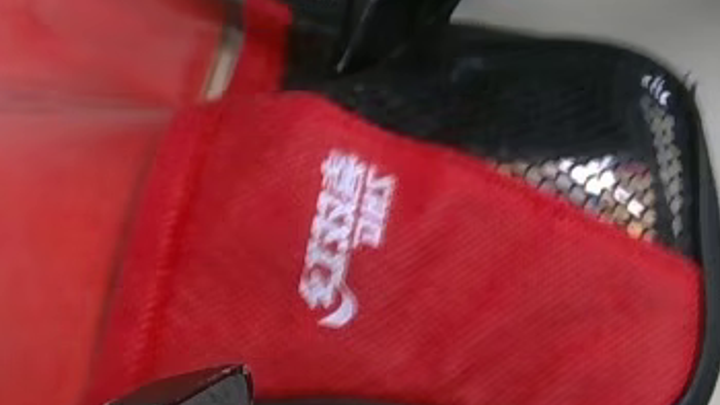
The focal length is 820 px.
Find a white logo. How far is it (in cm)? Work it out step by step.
Position in the image: (344, 237)
Endpoints: (310, 234), (376, 247)
Apparent size = sqrt((376 - 310)^2 + (247 - 234)^2) = 67 px
Actual size ≈ 1.4 cm
Depth = focal length * actual size / apparent size = 820 * 1.4 / 67 = 17.1 cm
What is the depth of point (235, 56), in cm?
20.9
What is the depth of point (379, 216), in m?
0.175
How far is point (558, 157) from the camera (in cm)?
20.1
